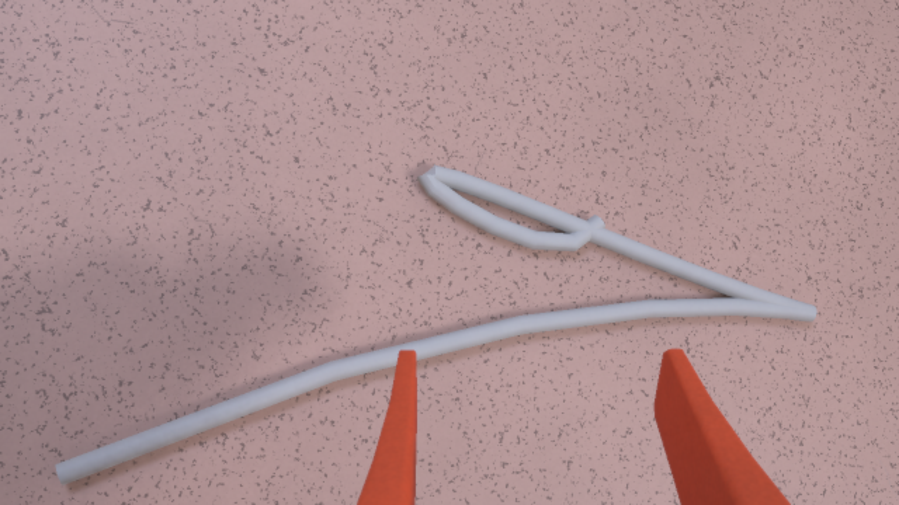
How far is the point at (100, 42) laterally from where the fingertips are?
1. left: 9.6 cm 2. right: 9.6 cm
1. left: 9.6 cm
gripper axis vs the point at (530, 192): inside 2.6 cm?
1. No 2. Yes
2. Yes
The point at (502, 11): how far in front of the fingers, along the direction the hand points?
1. 19.6 cm 2. 12.0 cm
2. 12.0 cm
Would a 4.5 cm advance of the TCP along its approach vector fall short of the point at (530, 192)?
1. No 2. Yes
2. Yes
Given the gripper's current pointing direction, how far ahead of the fingertips is the point at (100, 42)?
1. 13.5 cm 2. 8.8 cm
2. 8.8 cm
